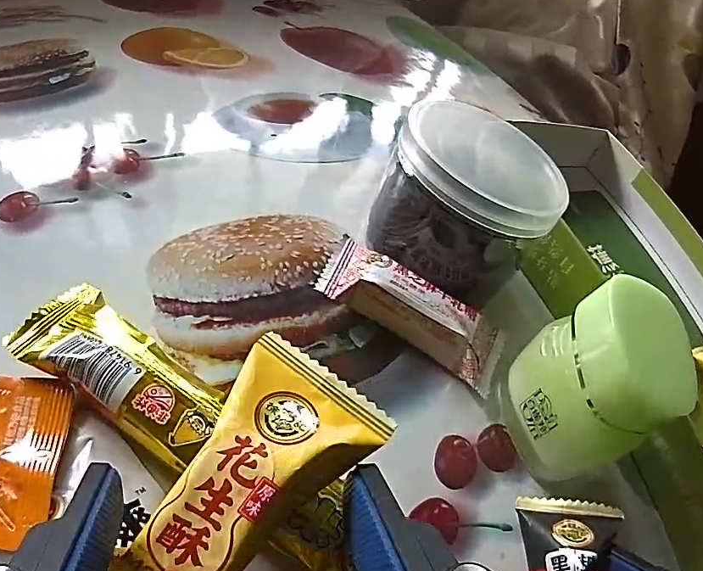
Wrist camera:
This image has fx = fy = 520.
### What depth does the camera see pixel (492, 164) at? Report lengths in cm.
18 centimetres.

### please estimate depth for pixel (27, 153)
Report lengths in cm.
20 centimetres.

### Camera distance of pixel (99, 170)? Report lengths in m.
0.20 metres.

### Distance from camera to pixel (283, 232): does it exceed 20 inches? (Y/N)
N.

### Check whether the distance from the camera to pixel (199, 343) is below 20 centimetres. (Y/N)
Y.

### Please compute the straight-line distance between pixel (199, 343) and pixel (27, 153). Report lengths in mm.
129 millimetres.

